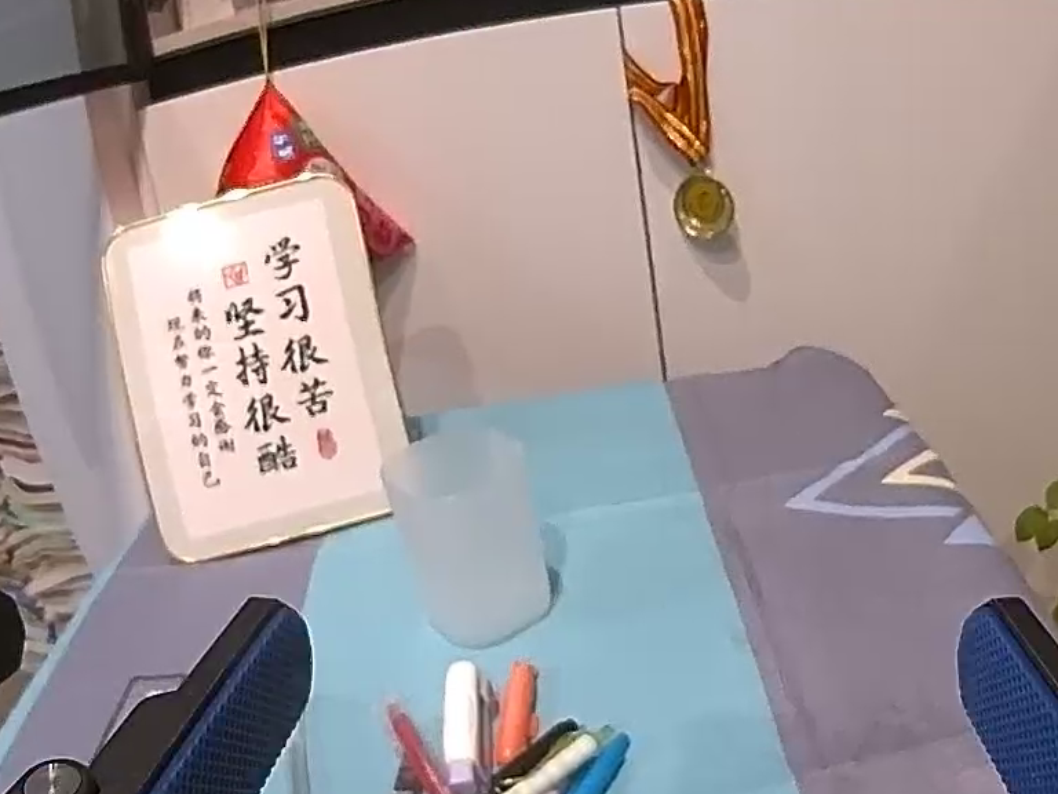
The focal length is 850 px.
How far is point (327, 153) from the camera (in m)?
0.744
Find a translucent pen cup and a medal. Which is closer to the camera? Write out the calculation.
Translucent pen cup: pixel (503, 578), depth ≈ 41.9 cm
Medal: pixel (679, 110), depth ≈ 76.8 cm
Depths: 41.9 < 76.8
Answer: translucent pen cup
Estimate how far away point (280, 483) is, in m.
0.536
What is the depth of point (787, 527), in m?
0.493
